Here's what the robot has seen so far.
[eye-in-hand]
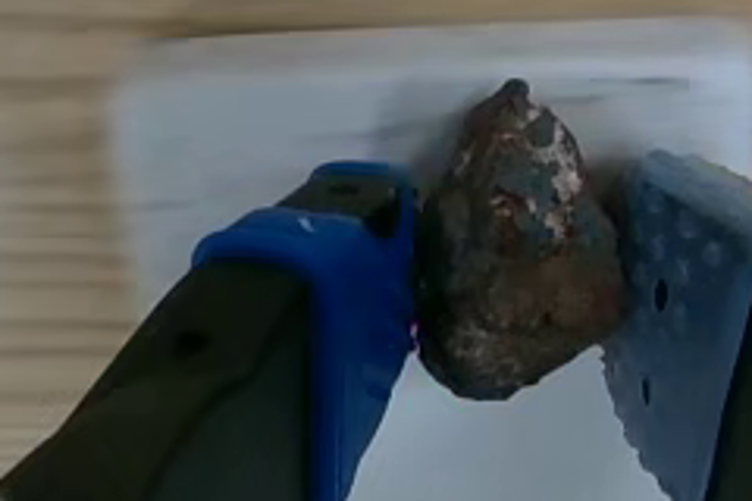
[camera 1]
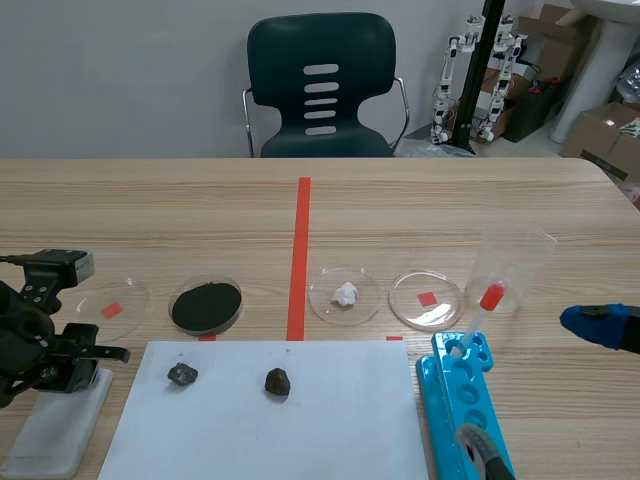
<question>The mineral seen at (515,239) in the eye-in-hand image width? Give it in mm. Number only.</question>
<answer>20</answer>
